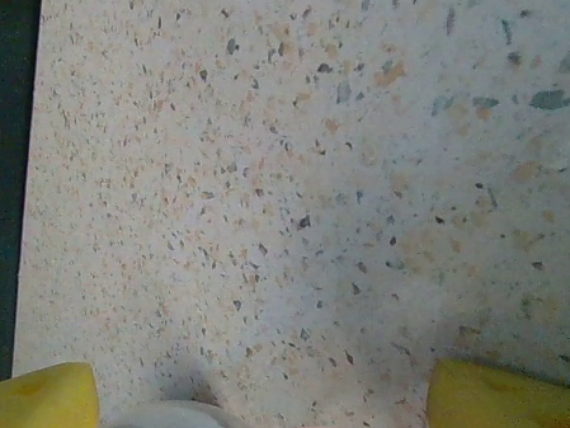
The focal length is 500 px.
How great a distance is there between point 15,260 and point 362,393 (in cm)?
28.1

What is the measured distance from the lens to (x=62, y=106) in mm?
207

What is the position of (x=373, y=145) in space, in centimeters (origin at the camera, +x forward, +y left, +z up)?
(9.7, -1.7, 1.3)

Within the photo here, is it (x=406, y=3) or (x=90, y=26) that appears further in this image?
(x=90, y=26)

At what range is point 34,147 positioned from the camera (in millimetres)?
247

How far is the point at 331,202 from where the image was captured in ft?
0.35

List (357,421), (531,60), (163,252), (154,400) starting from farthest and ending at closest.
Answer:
(154,400) > (163,252) > (357,421) > (531,60)

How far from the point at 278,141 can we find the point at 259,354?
0.203ft

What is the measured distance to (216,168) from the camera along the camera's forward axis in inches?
5.34

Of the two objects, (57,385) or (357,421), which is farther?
(357,421)

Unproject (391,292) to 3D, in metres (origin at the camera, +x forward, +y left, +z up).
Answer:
(0.102, -0.021, -0.016)

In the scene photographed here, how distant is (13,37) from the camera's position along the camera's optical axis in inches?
8.16

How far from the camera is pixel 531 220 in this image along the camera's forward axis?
7.9 cm

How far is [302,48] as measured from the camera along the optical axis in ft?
0.34

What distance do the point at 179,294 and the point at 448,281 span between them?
0.10 m

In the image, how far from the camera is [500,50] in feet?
0.25

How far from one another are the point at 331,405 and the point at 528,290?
0.198ft

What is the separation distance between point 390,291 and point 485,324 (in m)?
0.02

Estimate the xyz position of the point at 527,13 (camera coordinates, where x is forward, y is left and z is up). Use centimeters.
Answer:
(7.2, -3.5, 2.9)

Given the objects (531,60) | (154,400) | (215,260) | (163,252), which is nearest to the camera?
(531,60)

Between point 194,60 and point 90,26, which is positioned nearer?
point 194,60

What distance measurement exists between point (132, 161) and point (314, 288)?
0.288ft

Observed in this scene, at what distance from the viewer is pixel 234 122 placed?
12.6 cm
